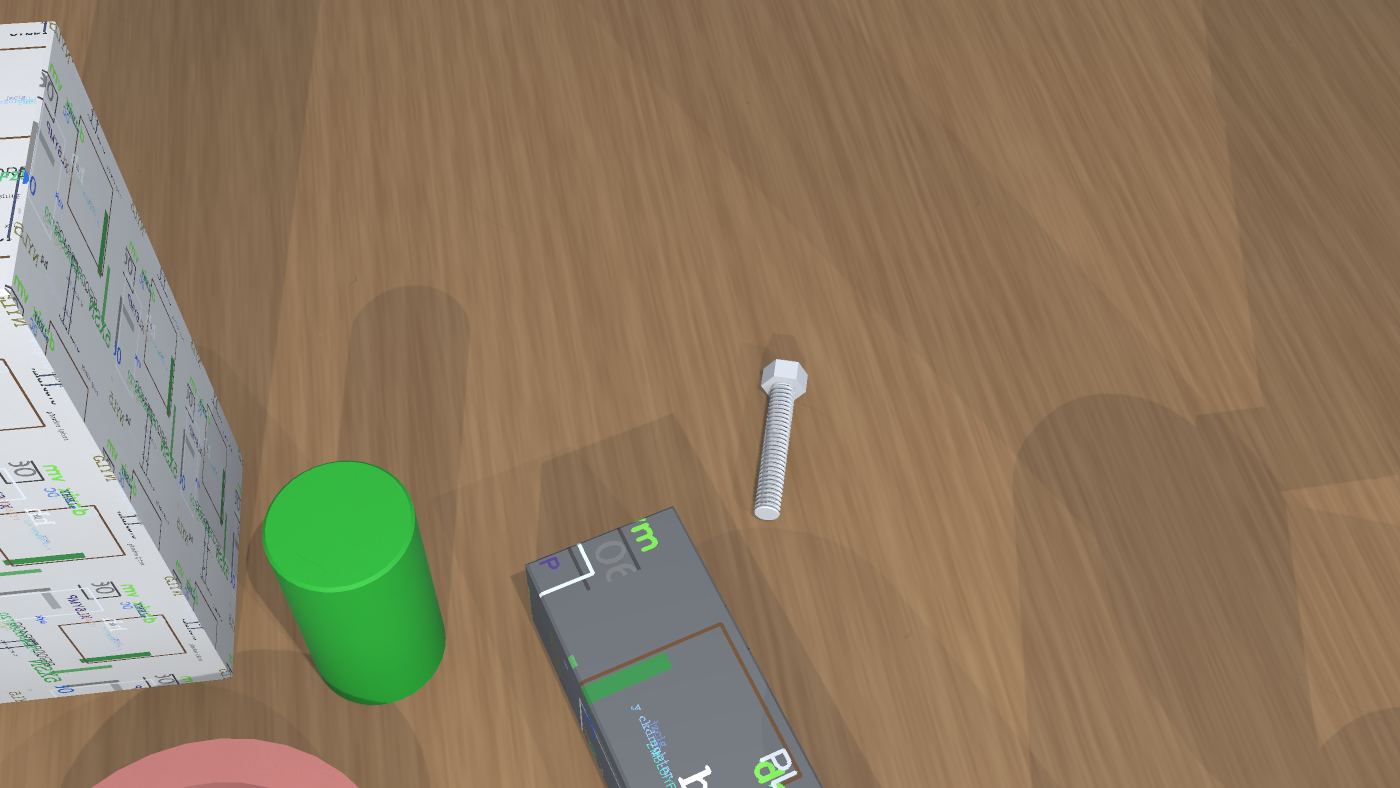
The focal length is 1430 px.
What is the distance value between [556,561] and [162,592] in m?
0.100

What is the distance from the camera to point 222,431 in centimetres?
41.8

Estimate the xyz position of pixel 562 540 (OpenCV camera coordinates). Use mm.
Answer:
(-41, 44, 431)

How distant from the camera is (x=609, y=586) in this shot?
384 mm

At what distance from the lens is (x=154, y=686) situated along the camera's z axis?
1.310 ft

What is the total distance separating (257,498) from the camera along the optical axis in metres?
0.435

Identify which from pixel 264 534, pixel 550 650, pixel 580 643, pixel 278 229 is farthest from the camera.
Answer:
pixel 278 229

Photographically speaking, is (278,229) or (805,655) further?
(278,229)

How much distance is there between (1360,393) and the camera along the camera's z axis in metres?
0.473

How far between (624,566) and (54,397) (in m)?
0.155

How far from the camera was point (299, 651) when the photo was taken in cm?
40.8

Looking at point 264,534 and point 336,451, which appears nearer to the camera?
point 264,534

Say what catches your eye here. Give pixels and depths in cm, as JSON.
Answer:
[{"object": "cylinder", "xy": [357, 580], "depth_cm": 34.2}]

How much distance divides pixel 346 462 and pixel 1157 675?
0.236 m

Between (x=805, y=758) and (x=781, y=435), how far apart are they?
11.6 centimetres

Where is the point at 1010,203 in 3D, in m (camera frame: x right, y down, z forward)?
(0.112, -0.068, 0.515)

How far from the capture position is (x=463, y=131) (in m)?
0.525

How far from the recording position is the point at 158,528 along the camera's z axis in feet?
1.120
